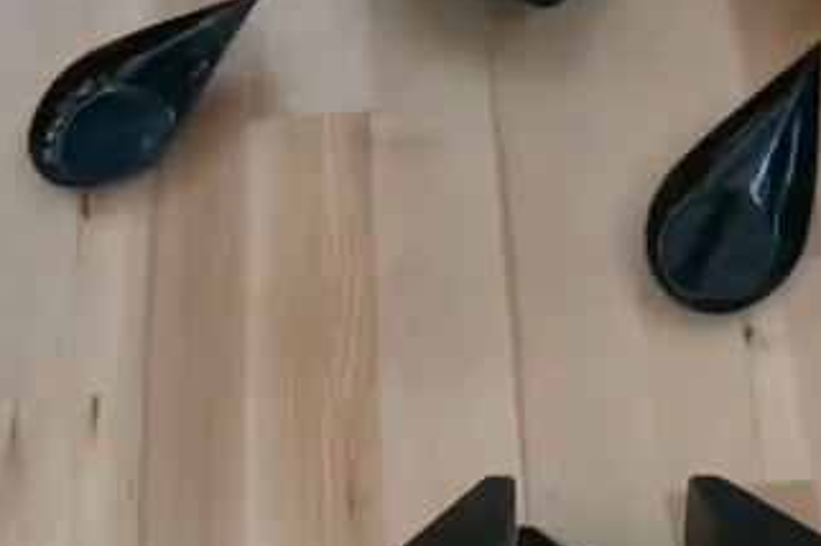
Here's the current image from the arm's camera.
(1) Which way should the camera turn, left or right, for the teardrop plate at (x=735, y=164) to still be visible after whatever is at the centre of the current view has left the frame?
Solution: Right.
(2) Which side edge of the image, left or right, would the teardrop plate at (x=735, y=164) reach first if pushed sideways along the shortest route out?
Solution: Right.
